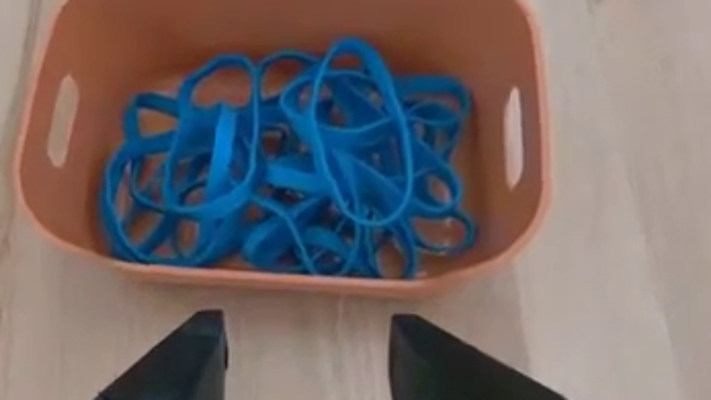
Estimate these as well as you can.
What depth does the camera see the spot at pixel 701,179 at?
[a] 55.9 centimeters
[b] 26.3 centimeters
[b]
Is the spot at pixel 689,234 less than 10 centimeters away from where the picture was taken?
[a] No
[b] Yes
[a]
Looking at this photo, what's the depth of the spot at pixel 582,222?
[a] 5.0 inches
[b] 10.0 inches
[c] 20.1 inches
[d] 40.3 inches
[b]
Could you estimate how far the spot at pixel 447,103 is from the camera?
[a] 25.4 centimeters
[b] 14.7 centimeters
[a]
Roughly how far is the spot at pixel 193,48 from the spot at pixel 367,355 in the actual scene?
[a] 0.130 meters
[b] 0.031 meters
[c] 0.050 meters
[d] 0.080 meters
[a]
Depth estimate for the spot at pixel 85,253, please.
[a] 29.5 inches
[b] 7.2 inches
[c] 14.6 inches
[b]
